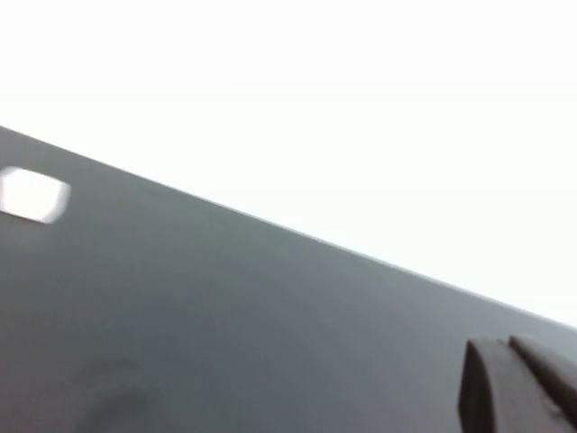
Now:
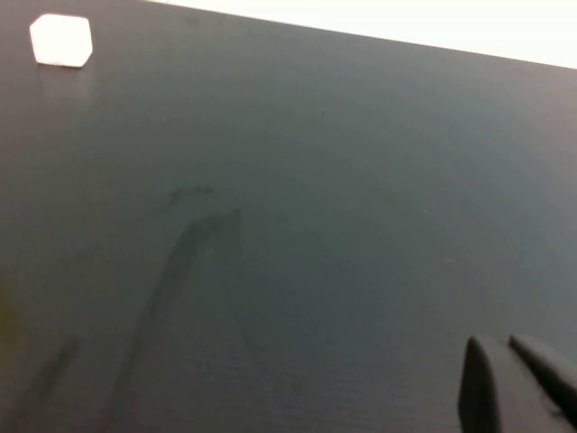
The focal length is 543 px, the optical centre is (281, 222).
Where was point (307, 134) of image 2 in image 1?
[229, 314]
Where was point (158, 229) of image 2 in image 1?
[66, 402]
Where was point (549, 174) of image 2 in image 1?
[441, 381]
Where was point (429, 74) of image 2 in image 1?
[344, 268]
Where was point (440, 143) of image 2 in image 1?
[348, 338]
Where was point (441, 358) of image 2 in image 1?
out of view
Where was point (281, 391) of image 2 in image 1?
out of view
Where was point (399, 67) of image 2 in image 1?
[319, 258]
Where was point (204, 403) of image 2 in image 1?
out of view
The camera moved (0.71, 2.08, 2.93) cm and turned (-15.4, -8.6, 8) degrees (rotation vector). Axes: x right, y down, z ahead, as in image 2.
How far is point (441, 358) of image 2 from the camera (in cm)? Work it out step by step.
Match in image 1: out of view, so can't triangulate
Depth ≈ 25.0 cm
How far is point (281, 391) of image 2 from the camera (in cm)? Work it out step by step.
Match in image 1: out of view, so can't triangulate
Depth ≈ 22.4 cm
